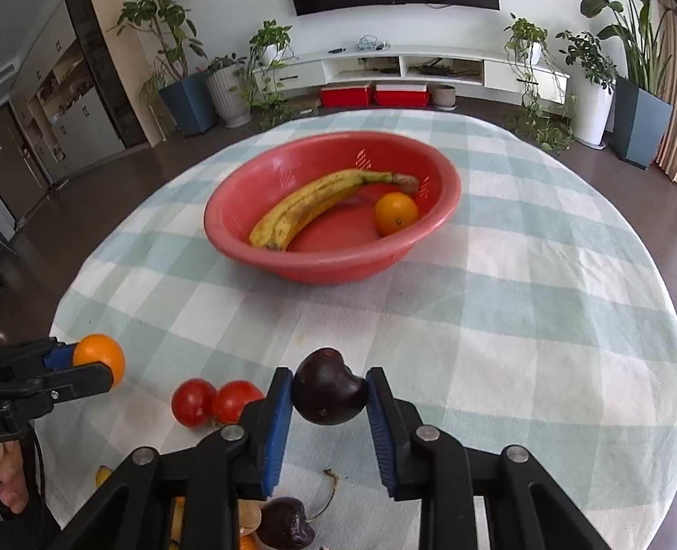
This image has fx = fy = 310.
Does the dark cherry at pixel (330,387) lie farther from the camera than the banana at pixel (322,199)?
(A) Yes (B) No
B
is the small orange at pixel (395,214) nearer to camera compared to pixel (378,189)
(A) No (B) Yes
B
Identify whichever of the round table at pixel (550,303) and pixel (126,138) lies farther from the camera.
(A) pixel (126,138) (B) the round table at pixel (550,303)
A
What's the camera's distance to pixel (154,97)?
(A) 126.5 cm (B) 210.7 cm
B
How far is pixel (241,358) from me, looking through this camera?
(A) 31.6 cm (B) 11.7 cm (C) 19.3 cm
C
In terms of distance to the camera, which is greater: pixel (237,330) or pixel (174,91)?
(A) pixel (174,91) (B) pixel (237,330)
A
